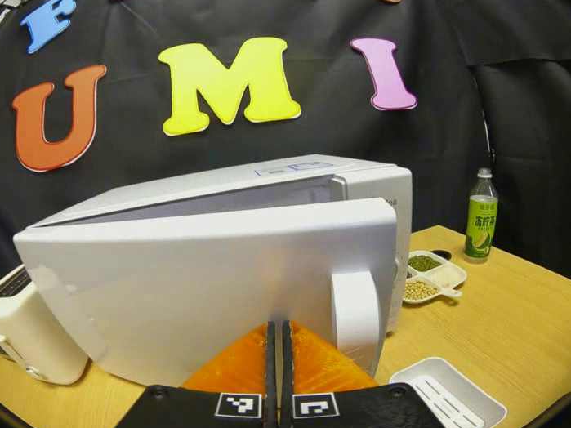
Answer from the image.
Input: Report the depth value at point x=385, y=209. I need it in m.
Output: It's 0.130 m away.
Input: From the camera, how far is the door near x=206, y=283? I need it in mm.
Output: 137 mm from the camera.
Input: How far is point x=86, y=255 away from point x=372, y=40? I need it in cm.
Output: The distance is about 89.1 cm.
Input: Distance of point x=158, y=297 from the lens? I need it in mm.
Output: The camera is 142 mm from point x=158, y=297.
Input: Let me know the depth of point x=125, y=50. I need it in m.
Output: About 0.447 m from the camera.
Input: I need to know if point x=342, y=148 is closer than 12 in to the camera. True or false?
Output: false
